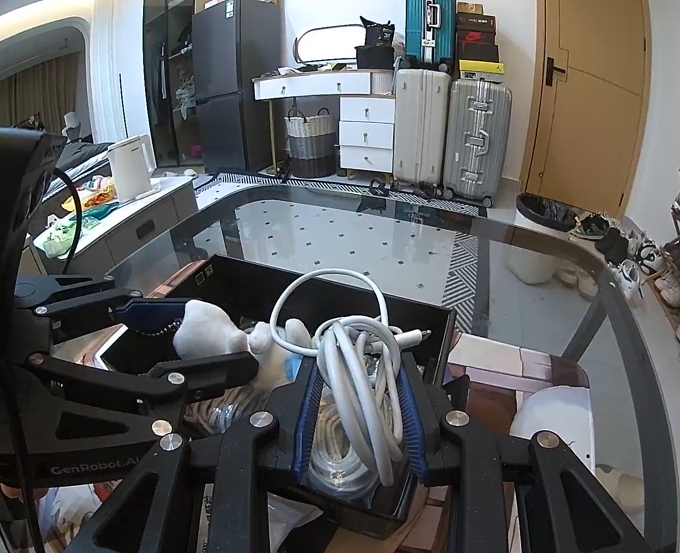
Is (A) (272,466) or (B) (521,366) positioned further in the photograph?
(B) (521,366)

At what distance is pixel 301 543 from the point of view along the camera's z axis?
0.118m

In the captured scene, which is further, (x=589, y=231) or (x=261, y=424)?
(x=589, y=231)

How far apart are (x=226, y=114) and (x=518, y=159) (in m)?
2.133

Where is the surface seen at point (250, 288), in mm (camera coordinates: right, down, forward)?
(-65, 9, 214)

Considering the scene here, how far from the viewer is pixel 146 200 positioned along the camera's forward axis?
86.8 centimetres

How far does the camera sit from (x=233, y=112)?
1880 millimetres

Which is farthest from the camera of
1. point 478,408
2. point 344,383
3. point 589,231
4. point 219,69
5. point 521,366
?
point 219,69

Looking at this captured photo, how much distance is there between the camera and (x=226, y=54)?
1.628 meters

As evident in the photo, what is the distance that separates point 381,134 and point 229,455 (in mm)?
1858

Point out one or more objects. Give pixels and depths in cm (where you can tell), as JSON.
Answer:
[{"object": "coiled white cable", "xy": [363, 370]}, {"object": "bin", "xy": [533, 266], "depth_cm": 37.1}]

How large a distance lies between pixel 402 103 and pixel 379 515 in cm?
180.2

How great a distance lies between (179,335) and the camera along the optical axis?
15.3 centimetres

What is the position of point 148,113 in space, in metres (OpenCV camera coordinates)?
(-1.897, -1.608, 2.239)

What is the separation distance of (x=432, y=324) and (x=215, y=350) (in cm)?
12.2

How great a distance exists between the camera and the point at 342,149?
1.825 meters

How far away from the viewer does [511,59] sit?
140.4cm

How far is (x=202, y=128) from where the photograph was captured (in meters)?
2.078
